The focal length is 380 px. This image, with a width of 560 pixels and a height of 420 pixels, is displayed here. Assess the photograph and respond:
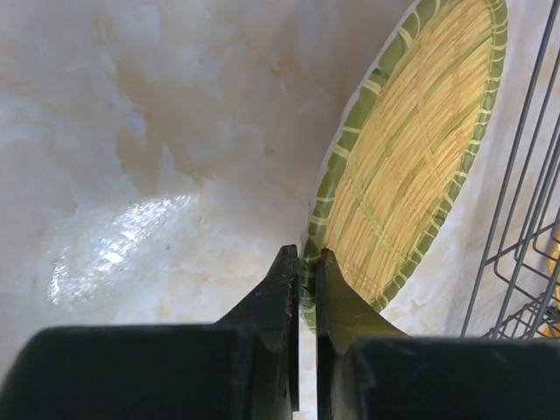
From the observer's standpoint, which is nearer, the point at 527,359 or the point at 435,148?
the point at 527,359

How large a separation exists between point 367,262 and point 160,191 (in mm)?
107

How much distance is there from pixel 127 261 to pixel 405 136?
137 mm

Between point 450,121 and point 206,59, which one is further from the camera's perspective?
point 450,121

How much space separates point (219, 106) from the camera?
0.514ft

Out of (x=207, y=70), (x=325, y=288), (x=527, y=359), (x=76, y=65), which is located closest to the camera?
(x=527, y=359)

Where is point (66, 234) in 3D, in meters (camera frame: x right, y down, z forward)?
(-0.081, 0.009, 0.149)

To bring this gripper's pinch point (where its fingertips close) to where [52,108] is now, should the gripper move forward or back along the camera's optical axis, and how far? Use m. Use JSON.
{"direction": "back", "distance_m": 0.019}

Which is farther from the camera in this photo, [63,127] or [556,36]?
[556,36]

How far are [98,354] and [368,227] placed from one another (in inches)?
6.40

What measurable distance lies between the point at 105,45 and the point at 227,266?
11.0cm

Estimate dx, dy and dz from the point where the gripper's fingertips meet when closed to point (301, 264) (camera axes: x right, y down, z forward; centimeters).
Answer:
(-0.4, -0.1, -2.4)

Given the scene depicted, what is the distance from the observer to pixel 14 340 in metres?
0.156

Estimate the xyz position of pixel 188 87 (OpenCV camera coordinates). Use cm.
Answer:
(-3.5, -4.7, 14.8)

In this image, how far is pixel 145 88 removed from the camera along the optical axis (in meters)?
0.141

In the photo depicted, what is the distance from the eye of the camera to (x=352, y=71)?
0.181m

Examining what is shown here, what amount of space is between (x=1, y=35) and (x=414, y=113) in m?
0.154

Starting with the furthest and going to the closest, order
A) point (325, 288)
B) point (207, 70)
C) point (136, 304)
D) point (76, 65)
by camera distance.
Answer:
point (136, 304), point (207, 70), point (76, 65), point (325, 288)

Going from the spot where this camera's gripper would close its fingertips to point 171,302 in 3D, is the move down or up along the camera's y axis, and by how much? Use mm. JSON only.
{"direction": "down", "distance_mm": 25}

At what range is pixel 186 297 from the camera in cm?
18.9

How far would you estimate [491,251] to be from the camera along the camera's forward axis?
0.340 m

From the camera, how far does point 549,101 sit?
11.17 inches

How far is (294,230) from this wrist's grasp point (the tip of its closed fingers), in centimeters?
5.7

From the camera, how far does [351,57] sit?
0.582 feet

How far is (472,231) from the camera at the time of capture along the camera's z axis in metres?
0.306

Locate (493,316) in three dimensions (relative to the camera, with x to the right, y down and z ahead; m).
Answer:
(0.242, 0.120, 0.409)

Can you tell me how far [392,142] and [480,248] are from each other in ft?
0.698
